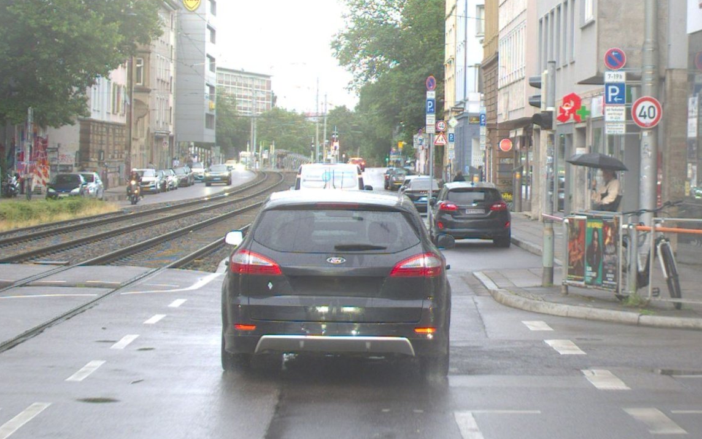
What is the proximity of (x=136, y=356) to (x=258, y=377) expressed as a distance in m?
2.85

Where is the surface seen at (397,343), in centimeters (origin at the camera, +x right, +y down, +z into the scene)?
(35, 91, 1550)

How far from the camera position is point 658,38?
131ft

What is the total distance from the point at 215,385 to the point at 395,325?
55.5 inches

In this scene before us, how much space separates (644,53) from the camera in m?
39.8

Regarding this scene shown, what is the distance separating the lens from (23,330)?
2083 cm

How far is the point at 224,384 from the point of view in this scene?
15.9m

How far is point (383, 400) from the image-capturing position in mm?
15642

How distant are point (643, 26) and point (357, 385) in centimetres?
2573

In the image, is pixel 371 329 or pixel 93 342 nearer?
pixel 371 329

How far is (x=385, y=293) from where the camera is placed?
15.4 meters

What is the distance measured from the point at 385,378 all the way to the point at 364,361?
0.62 m

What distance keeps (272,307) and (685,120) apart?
83.0ft

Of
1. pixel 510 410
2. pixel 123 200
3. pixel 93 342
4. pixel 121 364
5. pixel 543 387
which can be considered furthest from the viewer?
pixel 123 200

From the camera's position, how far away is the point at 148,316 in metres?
23.1

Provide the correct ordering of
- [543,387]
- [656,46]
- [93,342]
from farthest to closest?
1. [656,46]
2. [93,342]
3. [543,387]

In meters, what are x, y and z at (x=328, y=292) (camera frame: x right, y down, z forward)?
(-0.17, 0.53, 15.42)

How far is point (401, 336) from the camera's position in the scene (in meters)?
15.5

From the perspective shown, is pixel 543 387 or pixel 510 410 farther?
pixel 543 387

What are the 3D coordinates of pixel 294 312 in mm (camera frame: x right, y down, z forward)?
(-414, 676, 15429)

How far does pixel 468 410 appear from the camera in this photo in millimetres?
14642

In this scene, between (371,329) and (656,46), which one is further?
(656,46)

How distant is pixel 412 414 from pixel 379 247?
1238mm
